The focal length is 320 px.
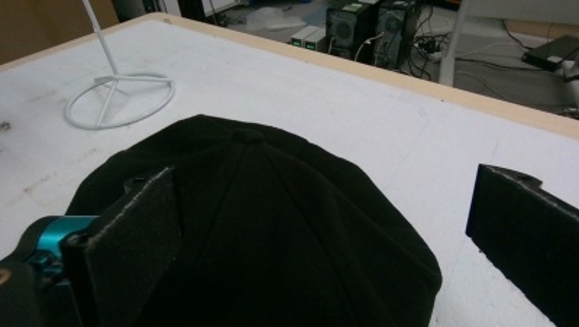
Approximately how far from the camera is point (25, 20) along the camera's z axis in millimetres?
1527

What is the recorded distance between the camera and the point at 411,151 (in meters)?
0.310

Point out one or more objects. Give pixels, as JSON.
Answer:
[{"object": "cap", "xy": [274, 210]}]

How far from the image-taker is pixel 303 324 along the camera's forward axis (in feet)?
0.550

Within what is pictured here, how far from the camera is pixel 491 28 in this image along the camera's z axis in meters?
2.071

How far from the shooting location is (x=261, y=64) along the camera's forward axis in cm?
46.9

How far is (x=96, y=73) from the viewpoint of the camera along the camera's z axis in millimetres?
480

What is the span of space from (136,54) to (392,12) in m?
1.385

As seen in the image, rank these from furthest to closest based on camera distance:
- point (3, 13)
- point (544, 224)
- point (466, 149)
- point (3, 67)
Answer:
point (3, 13) > point (3, 67) > point (466, 149) > point (544, 224)

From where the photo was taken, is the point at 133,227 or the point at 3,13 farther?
the point at 3,13

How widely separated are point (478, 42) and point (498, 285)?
2.160 meters

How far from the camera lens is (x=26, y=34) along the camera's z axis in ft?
5.087

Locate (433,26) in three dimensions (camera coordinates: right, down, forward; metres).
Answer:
(0.966, -0.919, 2.103)

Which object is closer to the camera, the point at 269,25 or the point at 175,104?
the point at 175,104

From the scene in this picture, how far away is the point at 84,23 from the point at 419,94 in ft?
6.474

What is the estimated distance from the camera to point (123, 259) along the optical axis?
67 millimetres

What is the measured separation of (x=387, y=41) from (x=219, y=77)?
143.1 cm

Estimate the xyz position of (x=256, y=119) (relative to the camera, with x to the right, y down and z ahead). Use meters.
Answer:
(-0.038, -0.051, 0.365)
